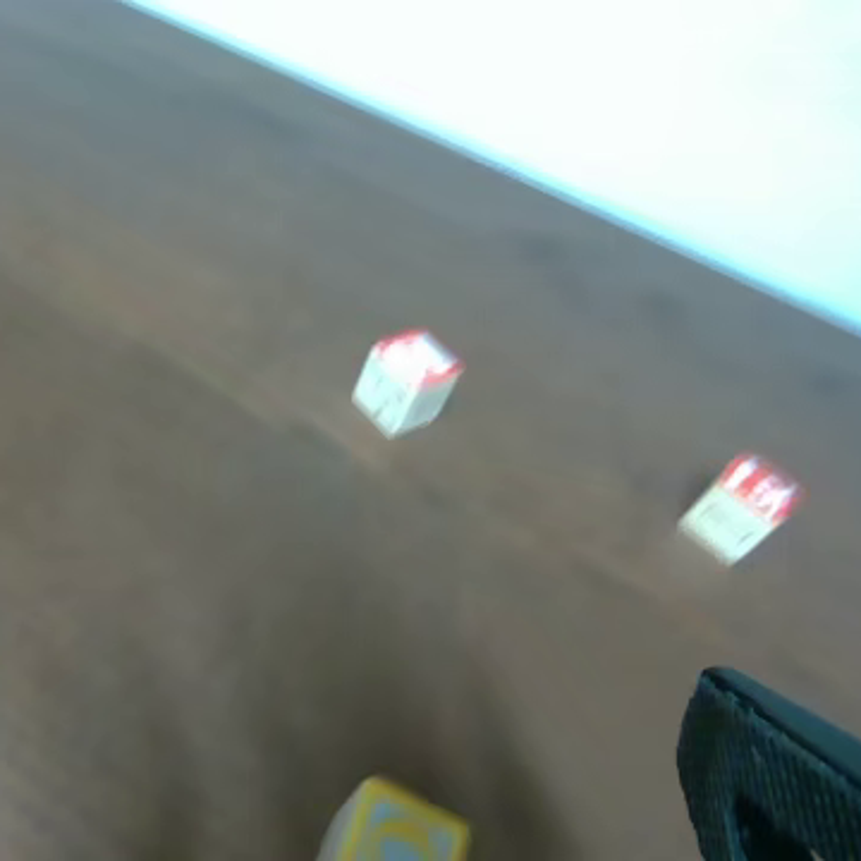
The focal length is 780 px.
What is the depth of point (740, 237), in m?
0.574
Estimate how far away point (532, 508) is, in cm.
33.6
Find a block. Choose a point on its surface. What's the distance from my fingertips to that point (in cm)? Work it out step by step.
Where the fingertips would meet: at (311, 706), depth ≈ 9.5 cm
Block: at (412, 369), depth ≈ 33.1 cm
Ahead = object depth − fingertip depth = 33.1 − 9.5 = 23.6 cm
Right of the fingertips ≈ 4.1 cm
Down from the fingertips ≈ -6.0 cm
Distance = √(ahead² + right² + down²) = √(23.6² + 4.1² + (-6.0)²) = 24.7 cm
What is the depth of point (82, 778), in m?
0.214
